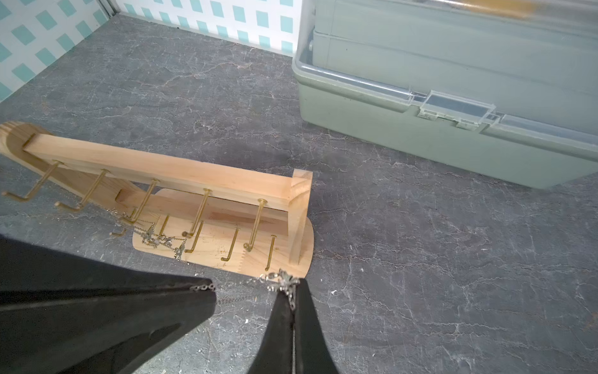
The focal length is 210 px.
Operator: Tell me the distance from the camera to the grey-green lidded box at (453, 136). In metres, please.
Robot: 0.297
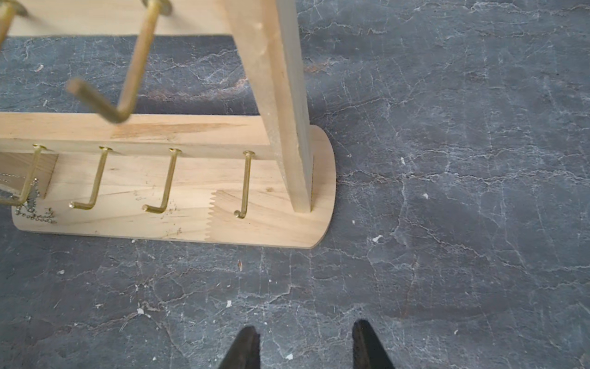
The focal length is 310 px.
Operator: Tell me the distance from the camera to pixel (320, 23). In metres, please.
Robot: 0.289
